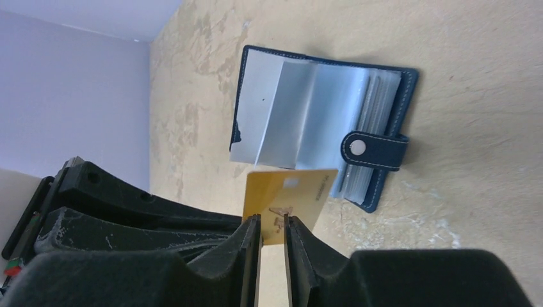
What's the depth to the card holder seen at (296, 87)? 22.0 cm
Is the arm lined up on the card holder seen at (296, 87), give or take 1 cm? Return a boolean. False
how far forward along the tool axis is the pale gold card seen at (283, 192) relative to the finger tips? 2.7 cm
